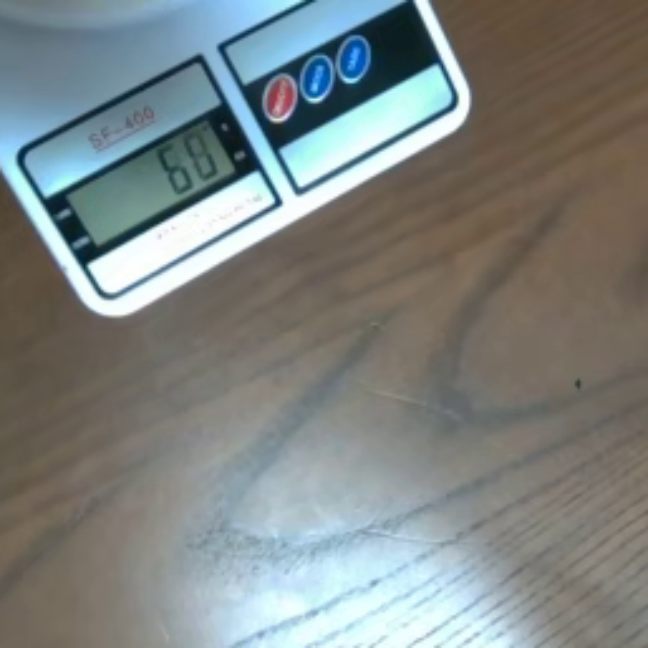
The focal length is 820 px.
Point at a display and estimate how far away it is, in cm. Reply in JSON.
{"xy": [170, 175], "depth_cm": 27.0}
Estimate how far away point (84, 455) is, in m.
0.28
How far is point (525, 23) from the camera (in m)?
0.31
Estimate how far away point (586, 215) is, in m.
0.32
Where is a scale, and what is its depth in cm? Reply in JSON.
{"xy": [185, 124], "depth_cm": 26.8}
